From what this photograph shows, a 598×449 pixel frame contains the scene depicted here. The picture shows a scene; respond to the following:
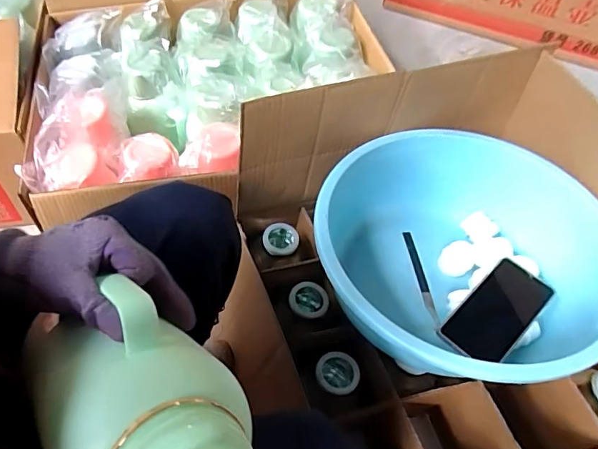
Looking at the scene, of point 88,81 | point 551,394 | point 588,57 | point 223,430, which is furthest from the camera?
point 588,57

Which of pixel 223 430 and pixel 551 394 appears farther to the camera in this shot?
pixel 551 394

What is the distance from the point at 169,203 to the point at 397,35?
1331 mm

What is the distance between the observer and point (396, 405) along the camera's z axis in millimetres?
612

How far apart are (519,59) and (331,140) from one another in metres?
0.267

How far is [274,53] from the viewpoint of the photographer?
2.994 ft

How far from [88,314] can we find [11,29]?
807 millimetres

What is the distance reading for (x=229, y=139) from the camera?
769 millimetres

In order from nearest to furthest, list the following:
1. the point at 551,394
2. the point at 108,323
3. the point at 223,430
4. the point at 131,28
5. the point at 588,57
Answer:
the point at 223,430 < the point at 108,323 < the point at 551,394 < the point at 131,28 < the point at 588,57

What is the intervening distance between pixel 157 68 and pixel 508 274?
2.317 feet

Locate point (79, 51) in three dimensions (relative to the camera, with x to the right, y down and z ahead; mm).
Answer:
(-444, -347, 862)

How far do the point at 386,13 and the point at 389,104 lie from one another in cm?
98.1

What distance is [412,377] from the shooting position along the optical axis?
663 mm

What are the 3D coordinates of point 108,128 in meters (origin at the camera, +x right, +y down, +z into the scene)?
(-0.352, -0.176, 0.788)

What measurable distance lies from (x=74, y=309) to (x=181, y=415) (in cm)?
10.7

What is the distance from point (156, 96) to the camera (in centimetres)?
89.3

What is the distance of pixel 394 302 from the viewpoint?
68.4cm

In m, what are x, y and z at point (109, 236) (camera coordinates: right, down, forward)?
(-0.135, 0.008, 0.301)

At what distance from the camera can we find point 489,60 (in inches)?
27.15

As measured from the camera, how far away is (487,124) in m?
0.788

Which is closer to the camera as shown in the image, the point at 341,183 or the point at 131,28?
the point at 341,183

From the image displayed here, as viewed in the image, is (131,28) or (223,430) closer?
(223,430)

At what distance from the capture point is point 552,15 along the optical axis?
137.5cm
